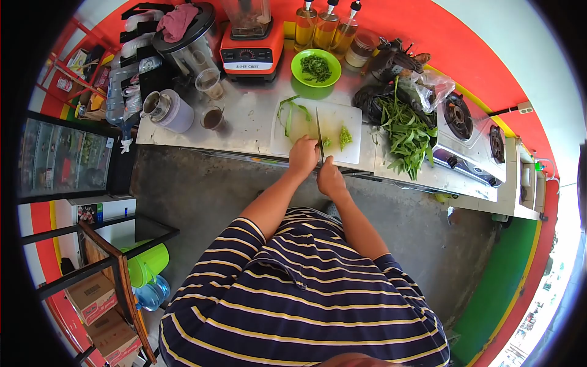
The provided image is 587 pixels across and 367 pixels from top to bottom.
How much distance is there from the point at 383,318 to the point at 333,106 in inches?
24.33

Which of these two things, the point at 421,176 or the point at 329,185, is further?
the point at 421,176

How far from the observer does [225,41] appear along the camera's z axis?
1.377 feet

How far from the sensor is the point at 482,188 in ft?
2.17

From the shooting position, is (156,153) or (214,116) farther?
(156,153)

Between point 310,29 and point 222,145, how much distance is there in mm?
504

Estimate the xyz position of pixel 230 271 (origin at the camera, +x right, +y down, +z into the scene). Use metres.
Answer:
(-0.112, 0.128, 0.245)

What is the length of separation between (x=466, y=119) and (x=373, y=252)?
0.72 m

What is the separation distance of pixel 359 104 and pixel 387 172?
10.52 inches

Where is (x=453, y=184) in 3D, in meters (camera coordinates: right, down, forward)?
(0.689, -0.007, 0.669)

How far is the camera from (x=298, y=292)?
0.23 meters

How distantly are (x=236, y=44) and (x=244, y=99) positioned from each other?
0.21 meters

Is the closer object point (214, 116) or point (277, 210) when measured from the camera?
point (277, 210)

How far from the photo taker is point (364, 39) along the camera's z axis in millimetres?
524

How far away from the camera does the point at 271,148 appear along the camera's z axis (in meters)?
0.60

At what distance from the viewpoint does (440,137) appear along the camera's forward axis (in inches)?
21.44

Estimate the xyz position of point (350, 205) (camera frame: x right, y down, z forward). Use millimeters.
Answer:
(115, 49, 466)

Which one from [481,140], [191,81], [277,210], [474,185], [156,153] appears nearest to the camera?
[277,210]

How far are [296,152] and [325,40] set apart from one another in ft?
1.43

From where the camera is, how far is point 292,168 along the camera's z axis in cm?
50.5

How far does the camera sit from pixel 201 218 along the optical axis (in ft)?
4.35

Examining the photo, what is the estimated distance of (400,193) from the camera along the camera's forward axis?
4.810 ft

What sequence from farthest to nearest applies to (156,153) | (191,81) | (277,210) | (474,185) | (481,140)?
(156,153)
(474,185)
(481,140)
(191,81)
(277,210)
